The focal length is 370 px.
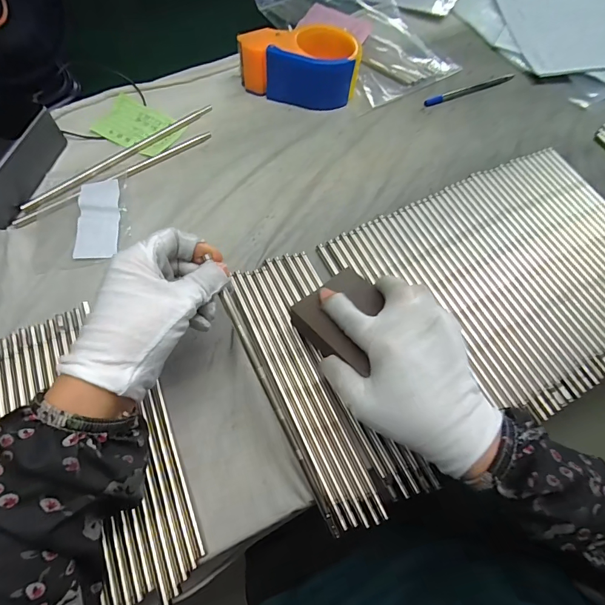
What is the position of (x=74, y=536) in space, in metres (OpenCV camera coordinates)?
(-0.122, 0.126, 0.198)

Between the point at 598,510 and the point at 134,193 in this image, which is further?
the point at 134,193

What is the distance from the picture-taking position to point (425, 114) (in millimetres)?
476

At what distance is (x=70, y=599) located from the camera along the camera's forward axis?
0.196m

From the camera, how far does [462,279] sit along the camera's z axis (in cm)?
36.9

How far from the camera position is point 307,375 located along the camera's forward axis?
12.71 inches

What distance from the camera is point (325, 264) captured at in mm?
373

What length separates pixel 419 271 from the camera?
368mm

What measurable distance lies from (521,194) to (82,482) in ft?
1.548

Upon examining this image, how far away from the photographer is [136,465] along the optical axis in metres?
0.218

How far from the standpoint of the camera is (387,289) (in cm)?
28.4

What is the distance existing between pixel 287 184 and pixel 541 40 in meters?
0.450

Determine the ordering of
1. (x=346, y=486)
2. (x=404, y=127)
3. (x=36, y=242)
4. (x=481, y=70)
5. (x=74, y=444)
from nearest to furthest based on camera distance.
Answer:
(x=74, y=444) < (x=346, y=486) < (x=36, y=242) < (x=404, y=127) < (x=481, y=70)

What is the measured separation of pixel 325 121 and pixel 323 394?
0.337 m

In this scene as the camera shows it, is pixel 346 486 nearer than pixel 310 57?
Yes

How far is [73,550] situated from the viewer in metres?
0.197

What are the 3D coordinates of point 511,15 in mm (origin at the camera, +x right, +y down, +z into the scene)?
(311, -426, 549)

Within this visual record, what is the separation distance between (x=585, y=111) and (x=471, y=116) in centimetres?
15.4

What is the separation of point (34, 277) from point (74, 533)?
0.256 m

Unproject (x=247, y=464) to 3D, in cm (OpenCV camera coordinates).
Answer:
(-4.4, 13.0, 29.6)

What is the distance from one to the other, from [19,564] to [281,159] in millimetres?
398

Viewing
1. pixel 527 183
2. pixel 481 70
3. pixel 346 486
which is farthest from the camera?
pixel 481 70

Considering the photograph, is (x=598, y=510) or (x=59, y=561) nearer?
(x=59, y=561)
